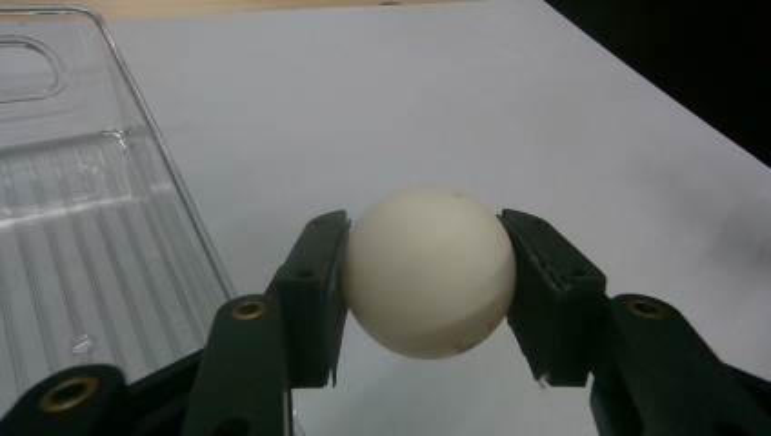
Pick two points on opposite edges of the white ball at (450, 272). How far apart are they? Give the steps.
Physical span: about 3.7 cm
Opposite edges: (344, 272), (515, 272)
Apparent span = 515 - 344 = 171 px
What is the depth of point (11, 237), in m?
0.182
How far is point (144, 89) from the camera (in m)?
0.258
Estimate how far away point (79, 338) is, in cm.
16.6
